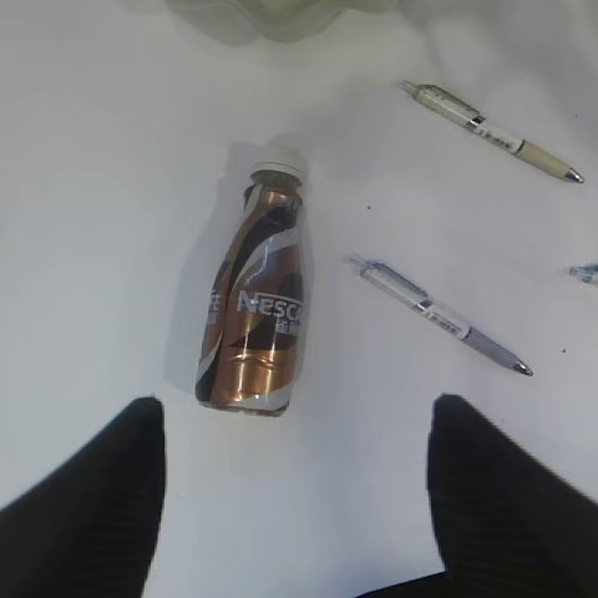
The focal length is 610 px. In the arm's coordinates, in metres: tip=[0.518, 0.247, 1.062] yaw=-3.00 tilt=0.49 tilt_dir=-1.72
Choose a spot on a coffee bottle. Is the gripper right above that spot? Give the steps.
Coffee bottle: pixel (258, 300)
Where the gripper would land: (231, 374)
Gap right in the picture: about 0.014 m
Gap up in the picture: about 0.041 m
Picture right, in the arm's axes = (cos(yaw), sin(yaw)) = (cos(-3.00), sin(-3.00)) = (-0.990, -0.141)
Picture up, in the arm's axes = (-sin(yaw), cos(yaw)) = (0.141, -0.990)
Move = gap right * picture right + gap up * picture up = 0.014 * (-0.990, -0.141) + 0.041 * (0.141, -0.990) = (-0.008, -0.043) m
Goal = tip + move = (0.518, 0.247) + (-0.008, -0.043) = (0.510, 0.204) m
Length of the move = sqrt((-0.008)^2 + (-0.043)^2) = 0.044 m
Lined up (within 0.02 m)? 0.044 >= 0.02, so no
